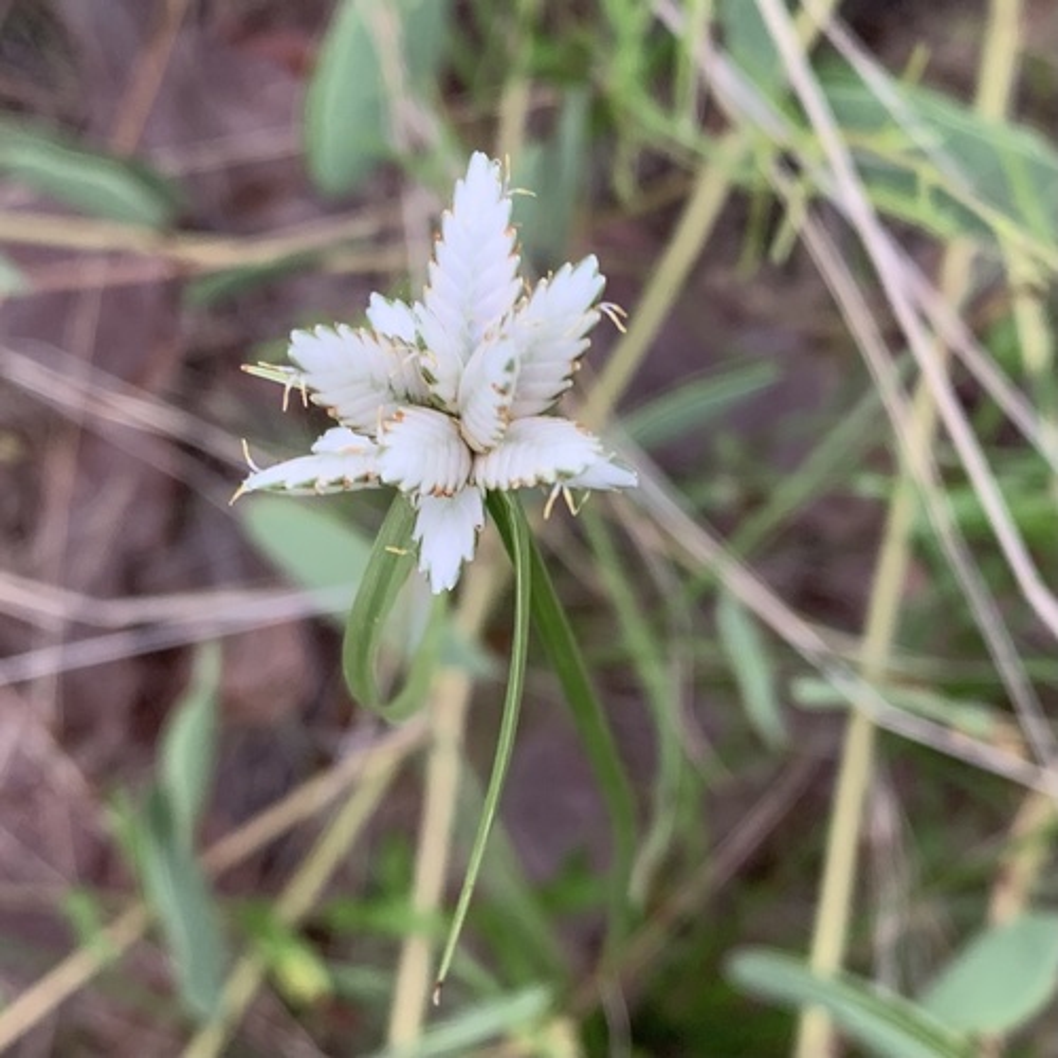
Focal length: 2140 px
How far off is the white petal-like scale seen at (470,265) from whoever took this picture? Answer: about 130 mm
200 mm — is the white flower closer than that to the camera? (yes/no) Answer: yes
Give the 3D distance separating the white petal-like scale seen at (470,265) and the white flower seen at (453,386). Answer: about 7 mm
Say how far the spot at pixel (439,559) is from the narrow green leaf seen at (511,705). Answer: about 10 mm
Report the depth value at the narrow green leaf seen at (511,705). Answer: about 132 mm
